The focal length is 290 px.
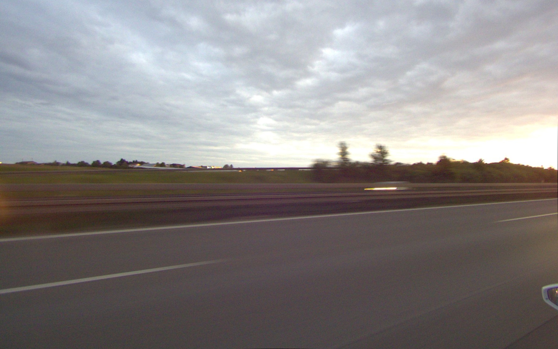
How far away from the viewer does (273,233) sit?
732 centimetres

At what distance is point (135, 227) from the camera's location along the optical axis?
7867mm

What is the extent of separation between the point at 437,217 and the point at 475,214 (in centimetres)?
256

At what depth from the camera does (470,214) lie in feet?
37.7

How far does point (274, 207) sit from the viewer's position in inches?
517

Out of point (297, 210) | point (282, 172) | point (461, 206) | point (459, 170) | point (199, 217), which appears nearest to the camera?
point (199, 217)

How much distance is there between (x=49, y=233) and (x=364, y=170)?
4972 cm

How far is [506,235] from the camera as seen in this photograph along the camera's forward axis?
24.6ft

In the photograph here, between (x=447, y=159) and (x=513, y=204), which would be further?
(x=447, y=159)

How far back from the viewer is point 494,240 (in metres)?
6.91

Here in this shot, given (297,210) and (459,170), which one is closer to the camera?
(297,210)

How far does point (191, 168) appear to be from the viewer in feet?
135

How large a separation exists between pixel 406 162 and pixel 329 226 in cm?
6339

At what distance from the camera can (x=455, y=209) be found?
13407 mm

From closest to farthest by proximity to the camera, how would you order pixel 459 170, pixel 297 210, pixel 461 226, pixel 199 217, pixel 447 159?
1. pixel 461 226
2. pixel 199 217
3. pixel 297 210
4. pixel 447 159
5. pixel 459 170

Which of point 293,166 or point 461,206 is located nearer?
point 461,206

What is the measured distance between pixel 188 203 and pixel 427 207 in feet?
37.2

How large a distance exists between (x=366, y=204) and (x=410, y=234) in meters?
6.59

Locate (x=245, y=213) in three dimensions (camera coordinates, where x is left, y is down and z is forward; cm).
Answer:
(134, 131, 1066)

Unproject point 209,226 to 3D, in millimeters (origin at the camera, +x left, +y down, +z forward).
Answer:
(2032, 1372, 8145)

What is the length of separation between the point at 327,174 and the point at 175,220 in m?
41.1

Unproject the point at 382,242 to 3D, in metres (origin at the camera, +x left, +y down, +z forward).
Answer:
(-2.29, 1.44, 6.49)

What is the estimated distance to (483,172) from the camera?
7528 centimetres
